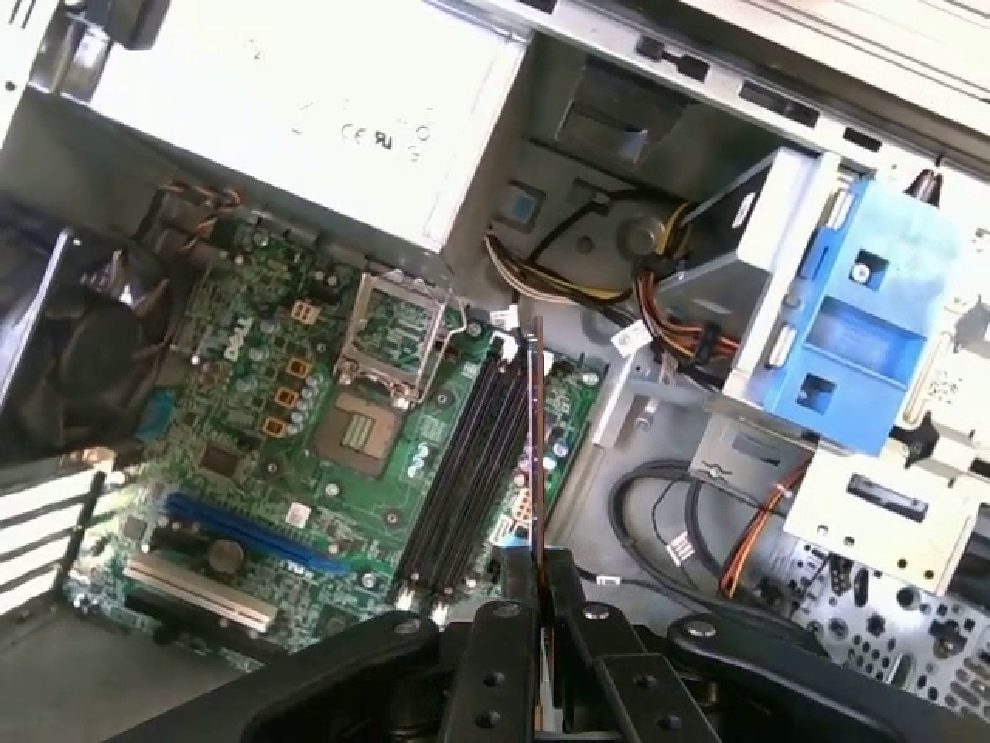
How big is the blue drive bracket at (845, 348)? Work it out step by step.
Real span ≈ 8.1 cm
Edge pixels: (809, 429), (912, 199)
Span in the image = √((912 - 809)² + (429 - 199)²) = 252 px
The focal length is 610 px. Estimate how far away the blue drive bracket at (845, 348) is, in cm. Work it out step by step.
Depth = focal length × real span / span in the image = 610 × 8.1 / 252 = 19.6 cm
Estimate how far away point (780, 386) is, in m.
0.20
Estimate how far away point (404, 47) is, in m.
0.20
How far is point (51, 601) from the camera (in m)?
0.35
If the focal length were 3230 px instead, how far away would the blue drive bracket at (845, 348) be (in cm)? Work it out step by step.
Depth = focal length × real span / span in the image = 3230 × 8.1 / 252 = 103.8 cm
